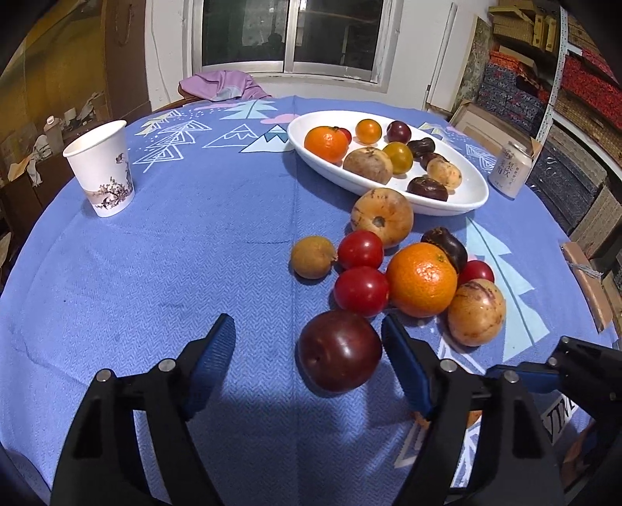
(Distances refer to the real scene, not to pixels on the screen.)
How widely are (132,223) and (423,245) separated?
237 mm

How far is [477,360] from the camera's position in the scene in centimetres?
12.3

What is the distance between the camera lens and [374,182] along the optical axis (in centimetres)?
17.5

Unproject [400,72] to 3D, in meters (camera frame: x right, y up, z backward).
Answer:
(0.560, 1.102, -1.038)

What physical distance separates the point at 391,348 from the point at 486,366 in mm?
96

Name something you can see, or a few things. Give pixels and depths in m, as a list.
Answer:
- dark plum (339, 351): 0.093 m

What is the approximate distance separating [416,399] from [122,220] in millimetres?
260

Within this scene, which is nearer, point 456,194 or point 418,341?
point 418,341

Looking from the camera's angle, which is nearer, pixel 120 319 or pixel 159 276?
pixel 120 319

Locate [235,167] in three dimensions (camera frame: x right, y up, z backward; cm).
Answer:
(-8.0, 10.0, -24.7)

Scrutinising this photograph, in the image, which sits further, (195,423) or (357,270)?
(357,270)

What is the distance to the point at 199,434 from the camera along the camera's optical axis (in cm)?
8.6

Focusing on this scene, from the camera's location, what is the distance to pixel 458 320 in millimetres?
121

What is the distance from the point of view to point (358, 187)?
187 mm

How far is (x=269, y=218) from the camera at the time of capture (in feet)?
0.63

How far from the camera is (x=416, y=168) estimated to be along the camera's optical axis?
27.8 centimetres

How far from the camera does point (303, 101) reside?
1.477ft

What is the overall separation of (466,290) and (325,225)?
11.9 cm
